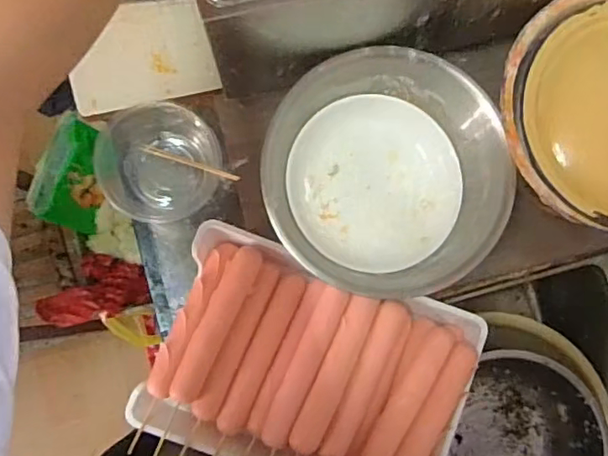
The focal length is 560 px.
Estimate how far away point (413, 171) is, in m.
0.49
